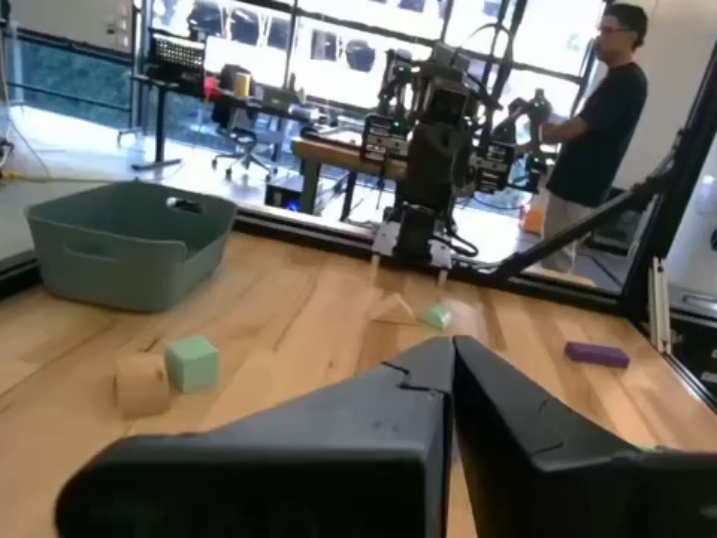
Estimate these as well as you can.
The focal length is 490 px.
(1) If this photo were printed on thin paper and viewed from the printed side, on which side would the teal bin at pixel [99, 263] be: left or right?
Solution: left
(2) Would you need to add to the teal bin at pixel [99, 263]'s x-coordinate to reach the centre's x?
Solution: yes
